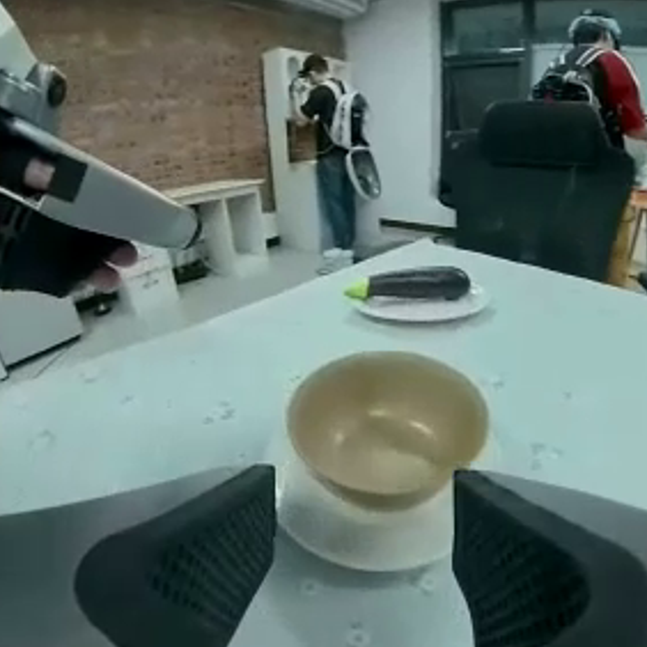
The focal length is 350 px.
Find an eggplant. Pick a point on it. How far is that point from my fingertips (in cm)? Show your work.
Where the fingertips would meet: at (343, 466), depth ≈ 10.7 cm
Eggplant: at (430, 283), depth ≈ 43.3 cm
Ahead = object depth - fingertip depth = 43.3 - 10.7 = 32.6 cm
Right of the fingertips ≈ 8.9 cm
Down from the fingertips ≈ -7.7 cm
Distance = sqrt(ahead^2 + right^2 + down^2) = sqrt(32.6^2 + 8.9^2 + (-7.7)^2) = 34.7 cm
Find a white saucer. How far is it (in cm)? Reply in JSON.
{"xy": [377, 308], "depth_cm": 42.1}
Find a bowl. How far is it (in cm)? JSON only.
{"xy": [384, 425], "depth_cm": 23.6}
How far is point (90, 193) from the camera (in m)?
0.134
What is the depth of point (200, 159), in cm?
274.7
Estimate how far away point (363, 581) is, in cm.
14.6
